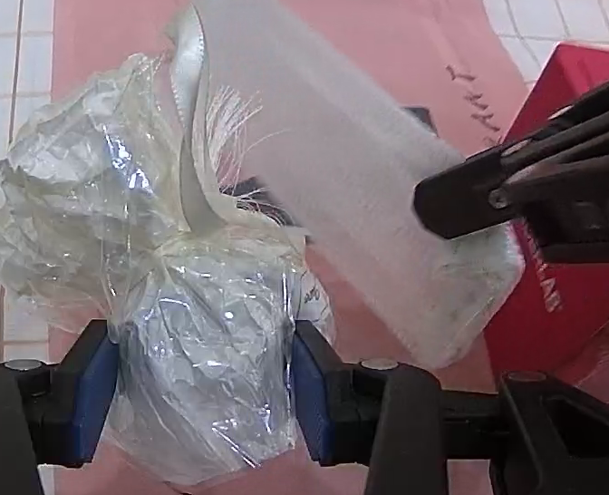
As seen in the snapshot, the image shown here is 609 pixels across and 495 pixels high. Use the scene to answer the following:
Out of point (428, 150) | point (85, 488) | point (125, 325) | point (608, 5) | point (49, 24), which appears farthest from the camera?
point (608, 5)

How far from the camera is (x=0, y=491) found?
0.218ft

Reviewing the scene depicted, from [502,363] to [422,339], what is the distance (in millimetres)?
98

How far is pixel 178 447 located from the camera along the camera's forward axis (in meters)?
0.141

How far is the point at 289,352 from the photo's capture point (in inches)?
5.57

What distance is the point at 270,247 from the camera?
154mm

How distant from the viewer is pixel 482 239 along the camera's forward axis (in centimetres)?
18.5

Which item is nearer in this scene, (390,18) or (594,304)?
(594,304)

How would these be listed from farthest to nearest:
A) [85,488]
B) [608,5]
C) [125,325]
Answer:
[608,5], [85,488], [125,325]

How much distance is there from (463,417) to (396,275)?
0.364 ft

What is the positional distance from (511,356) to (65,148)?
0.692 feet

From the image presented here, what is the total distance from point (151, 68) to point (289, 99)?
0.207 feet

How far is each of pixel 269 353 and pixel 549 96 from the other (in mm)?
174

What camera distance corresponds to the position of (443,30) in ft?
1.406

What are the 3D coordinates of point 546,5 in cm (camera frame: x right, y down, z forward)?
(18.8, -17.6, 46.5)

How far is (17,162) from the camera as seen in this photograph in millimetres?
139

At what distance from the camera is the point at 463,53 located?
41.9 centimetres

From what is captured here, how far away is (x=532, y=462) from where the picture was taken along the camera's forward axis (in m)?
0.077

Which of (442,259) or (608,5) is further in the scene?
(608,5)

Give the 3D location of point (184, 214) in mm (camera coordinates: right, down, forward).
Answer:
(-27, -7, 149)

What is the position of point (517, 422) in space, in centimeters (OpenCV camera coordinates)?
(2.9, 2.4, 8.6)

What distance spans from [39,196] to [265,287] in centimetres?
5.4
